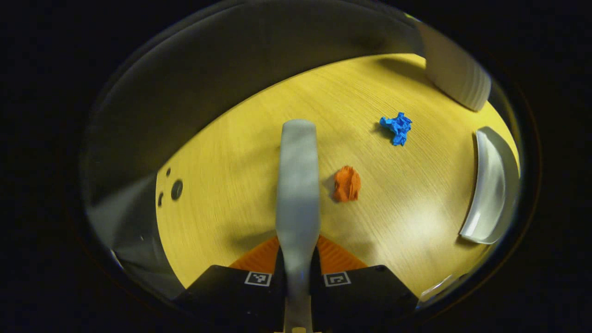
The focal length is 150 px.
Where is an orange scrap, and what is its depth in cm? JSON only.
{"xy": [347, 183], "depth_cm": 14.6}
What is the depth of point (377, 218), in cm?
12.8
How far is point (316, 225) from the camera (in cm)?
10.9
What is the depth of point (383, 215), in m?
0.127
